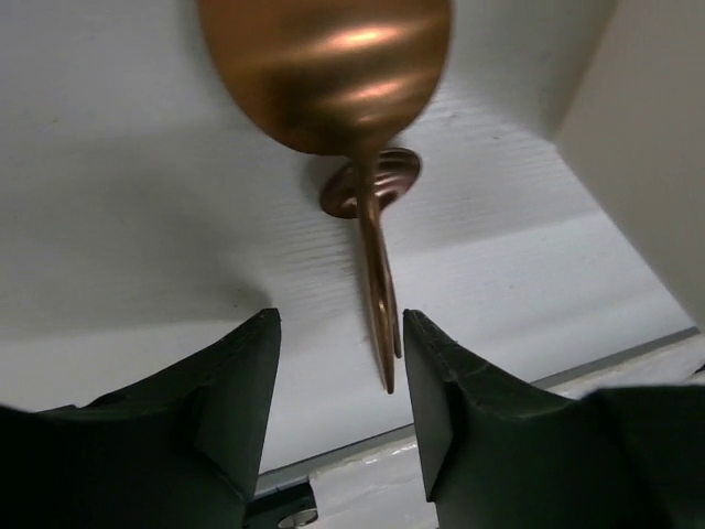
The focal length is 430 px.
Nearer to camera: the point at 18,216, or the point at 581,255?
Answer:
point at 18,216
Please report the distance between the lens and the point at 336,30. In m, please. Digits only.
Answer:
0.084
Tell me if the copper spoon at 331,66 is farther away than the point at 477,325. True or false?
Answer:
False
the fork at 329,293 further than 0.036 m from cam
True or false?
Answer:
Not in view
